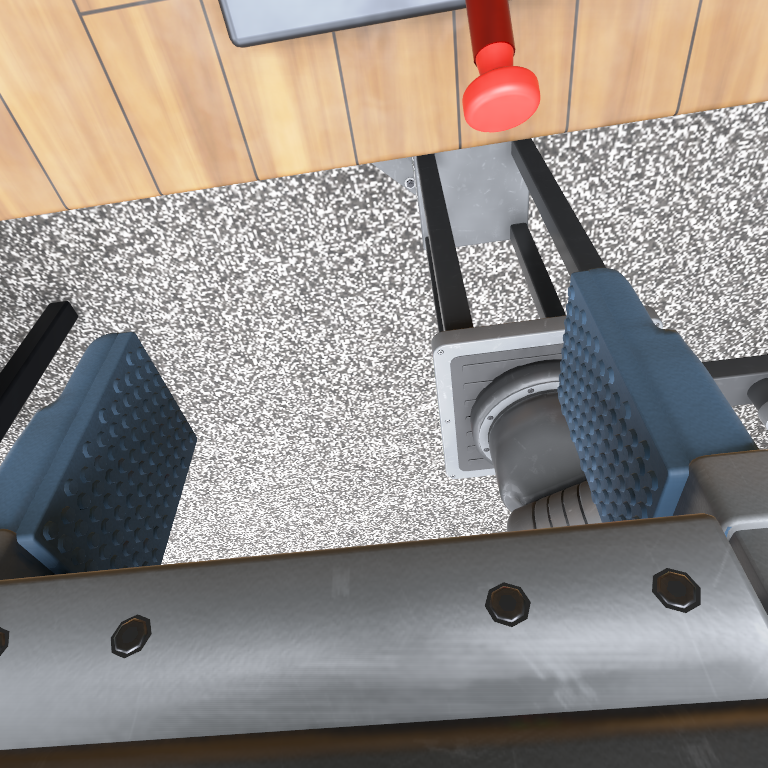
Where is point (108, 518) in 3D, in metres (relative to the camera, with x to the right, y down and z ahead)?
(-0.053, 0.026, 0.105)

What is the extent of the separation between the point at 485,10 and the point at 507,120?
0.050m

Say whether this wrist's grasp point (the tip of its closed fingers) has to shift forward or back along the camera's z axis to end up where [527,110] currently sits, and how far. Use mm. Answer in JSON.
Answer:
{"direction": "forward", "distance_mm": 130}

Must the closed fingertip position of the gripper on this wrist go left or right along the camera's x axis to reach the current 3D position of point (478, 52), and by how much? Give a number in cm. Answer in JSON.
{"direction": "right", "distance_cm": 5.1}

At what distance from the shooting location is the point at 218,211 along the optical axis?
1333mm

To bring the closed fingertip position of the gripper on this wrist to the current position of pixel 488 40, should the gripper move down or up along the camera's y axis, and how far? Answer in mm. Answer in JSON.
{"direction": "up", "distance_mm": 156}

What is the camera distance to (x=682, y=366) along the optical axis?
0.293ft

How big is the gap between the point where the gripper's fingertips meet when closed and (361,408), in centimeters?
169.9

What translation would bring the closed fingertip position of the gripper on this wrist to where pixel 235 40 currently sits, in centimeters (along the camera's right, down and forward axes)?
(-9.7, -23.3, 24.8)

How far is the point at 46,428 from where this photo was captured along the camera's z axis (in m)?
0.101

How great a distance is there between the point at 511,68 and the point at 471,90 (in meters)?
0.019

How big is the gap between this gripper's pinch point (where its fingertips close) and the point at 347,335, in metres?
1.488

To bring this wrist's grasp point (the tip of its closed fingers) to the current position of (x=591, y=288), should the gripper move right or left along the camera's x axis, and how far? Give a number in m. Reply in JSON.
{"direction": "right", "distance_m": 0.047}

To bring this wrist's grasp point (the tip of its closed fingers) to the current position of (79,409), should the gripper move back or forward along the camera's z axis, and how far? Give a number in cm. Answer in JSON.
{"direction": "back", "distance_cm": 2.6}

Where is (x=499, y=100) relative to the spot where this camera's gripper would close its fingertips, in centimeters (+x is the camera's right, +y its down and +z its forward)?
(5.8, -12.5, 11.9)

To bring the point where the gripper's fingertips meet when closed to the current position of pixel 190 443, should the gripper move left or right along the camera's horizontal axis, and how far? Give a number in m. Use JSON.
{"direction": "left", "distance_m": 0.045}

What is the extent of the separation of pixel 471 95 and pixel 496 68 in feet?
0.049

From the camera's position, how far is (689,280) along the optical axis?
1.503m

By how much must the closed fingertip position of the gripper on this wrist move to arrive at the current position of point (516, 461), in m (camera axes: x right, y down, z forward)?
(0.114, 0.068, 0.318)

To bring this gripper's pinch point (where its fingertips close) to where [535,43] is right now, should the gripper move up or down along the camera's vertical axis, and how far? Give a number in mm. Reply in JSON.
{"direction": "up", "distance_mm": 255}
